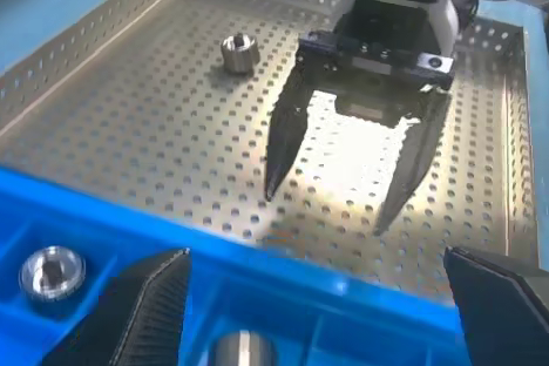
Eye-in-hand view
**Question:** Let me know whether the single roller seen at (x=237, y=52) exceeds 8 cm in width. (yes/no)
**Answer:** No

